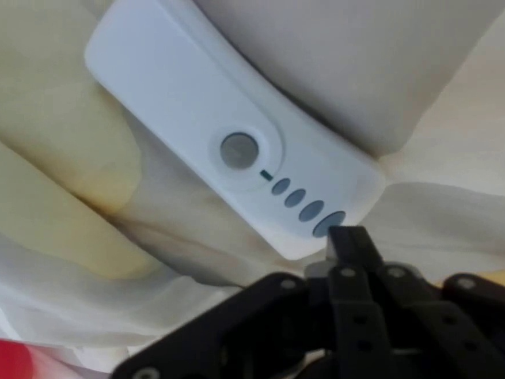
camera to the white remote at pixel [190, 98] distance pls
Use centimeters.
15.8 centimeters
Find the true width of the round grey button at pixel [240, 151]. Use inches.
0.6 inches
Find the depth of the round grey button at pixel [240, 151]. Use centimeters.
16.6 centimeters
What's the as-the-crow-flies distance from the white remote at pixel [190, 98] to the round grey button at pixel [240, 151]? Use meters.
0.027 meters
